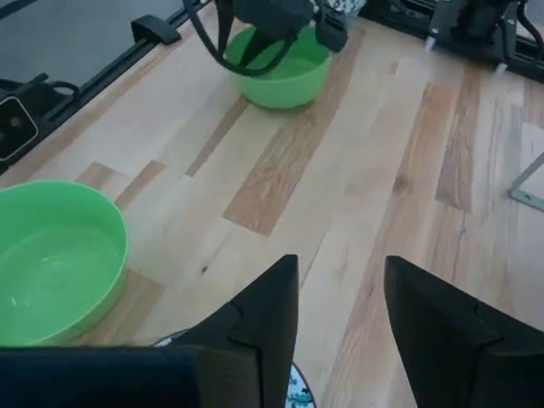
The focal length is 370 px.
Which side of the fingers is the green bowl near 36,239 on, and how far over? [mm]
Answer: left by 221 millimeters
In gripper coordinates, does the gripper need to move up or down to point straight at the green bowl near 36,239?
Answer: down
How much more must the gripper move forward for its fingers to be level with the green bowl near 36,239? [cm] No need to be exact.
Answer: approx. 16 centimeters
